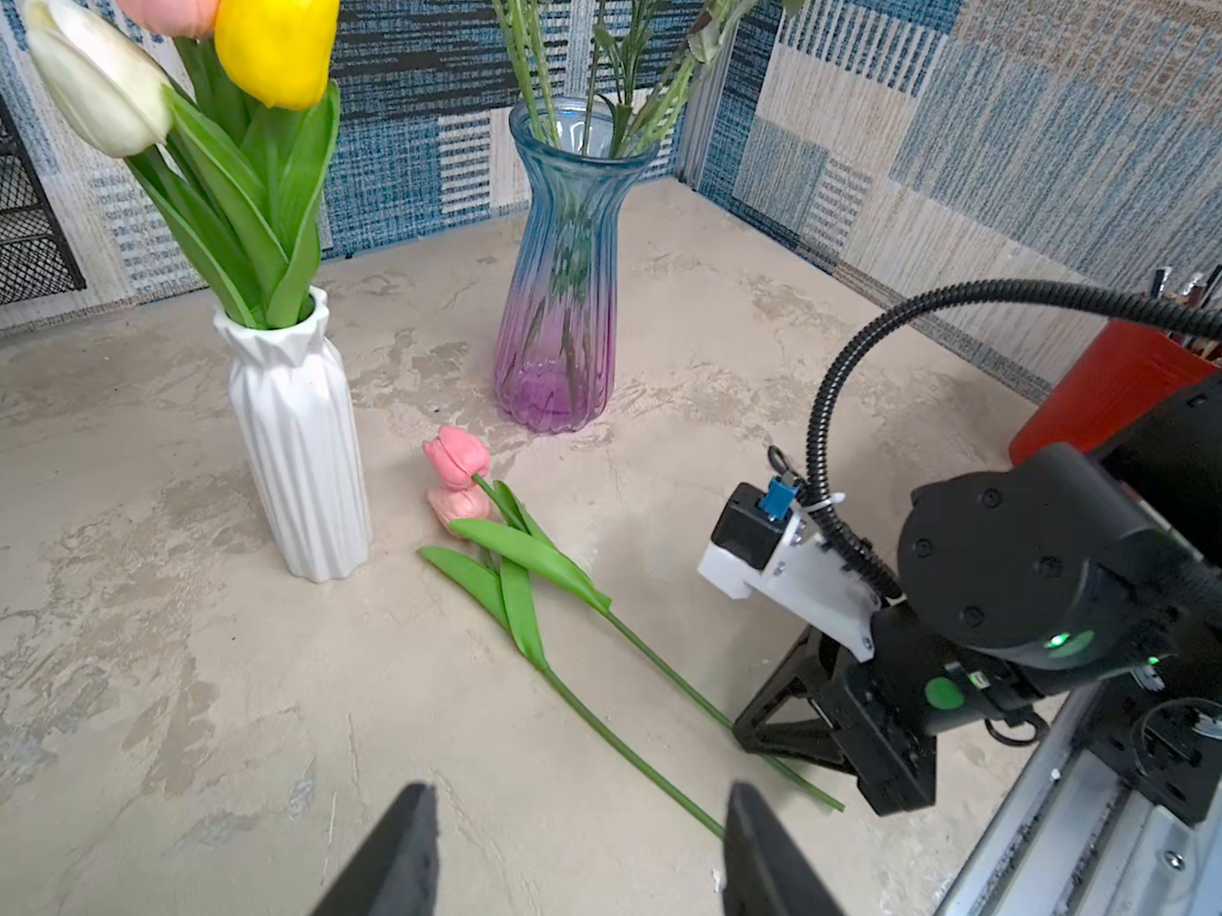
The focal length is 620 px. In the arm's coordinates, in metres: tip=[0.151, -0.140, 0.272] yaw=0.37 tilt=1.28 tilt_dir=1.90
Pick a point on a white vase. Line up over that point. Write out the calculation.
White vase: at (290, 384)
Spot straight below the gripper: below the image
Error right in the image ≈ -0.134 m
Error up in the image ≈ 0.213 m
Image right, in the arm's axes = (cos(yaw), sin(yaw)) = (cos(0.37), sin(0.37)) = (0.932, 0.362)
Image up, in the arm's axes = (-sin(yaw), cos(yaw)) = (-0.362, 0.932)
Move = error right × image right + error up × image up = -0.134 × (0.932, 0.362) + 0.213 × (-0.362, 0.932) = (-0.202, 0.150) m
Goal = tip + move = (0.151, -0.140) + (-0.202, 0.150) = (-0.051, 0.010) m
Length of the move = √((-0.202)² + 0.150²) = 0.252 m
Lined up before moving (within 0.02 m)? 0.252 ≥ 0.02, so no
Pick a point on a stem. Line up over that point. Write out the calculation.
Stem: at (630, 635)
Spot straight below the gripper: below the image
Error right in the image ≈ 0.059 m
Error up in the image ≈ 0.187 m
Image right, in the arm's axes = (cos(yaw), sin(yaw)) = (cos(0.37), sin(0.37)) = (0.932, 0.362)
Image up, in the arm's axes = (-sin(yaw), cos(yaw)) = (-0.362, 0.932)
Move = error right × image right + error up × image up = 0.059 × (0.932, 0.362) + 0.187 × (-0.362, 0.932) = (-0.013, 0.196) m
Goal = tip + move = (0.151, -0.140) + (-0.013, 0.196) = (0.138, 0.056) m
Length of the move = √((-0.013)² + 0.196²) = 0.196 m
Lined up before moving (within 0.02 m)? 0.196 ≥ 0.02, so no
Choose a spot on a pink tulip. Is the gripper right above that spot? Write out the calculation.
Pink tulip: at (457, 453)
Spot straight below the gripper: below the image
Error right in the image ≈ -0.065 m
Error up in the image ≈ 0.276 m
Image right, in the arm's axes = (cos(yaw), sin(yaw)) = (cos(0.37), sin(0.37)) = (0.932, 0.362)
Image up, in the arm's axes = (-sin(yaw), cos(yaw)) = (-0.362, 0.932)
Move = error right × image right + error up × image up = -0.065 × (0.932, 0.362) + 0.276 × (-0.362, 0.932) = (-0.160, 0.234) m
Goal = tip + move = (0.151, -0.140) + (-0.160, 0.234) = (-0.009, 0.094) m
Length of the move = √((-0.160)² + 0.234²) = 0.283 m
Lined up (within 0.02 m)? 0.283 ≥ 0.02, so no
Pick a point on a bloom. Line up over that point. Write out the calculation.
Bloom: at (105, 79)
Spot straight below the gripper: below the image
Error right in the image ≈ -0.149 m
Error up in the image ≈ 0.176 m
Image right, in the arm's axes = (cos(yaw), sin(yaw)) = (cos(0.37), sin(0.37)) = (0.932, 0.362)
Image up, in the arm's axes = (-sin(yaw), cos(yaw)) = (-0.362, 0.932)
Move = error right × image right + error up × image up = -0.149 × (0.932, 0.362) + 0.176 × (-0.362, 0.932) = (-0.203, 0.110) m
Goal = tip + move = (0.151, -0.140) + (-0.203, 0.110) = (-0.052, -0.030) m
Length of the move = √((-0.203)² + 0.110²) = 0.231 m
Lined up before moving (within 0.02 m)? 0.231 ≥ 0.02, so no
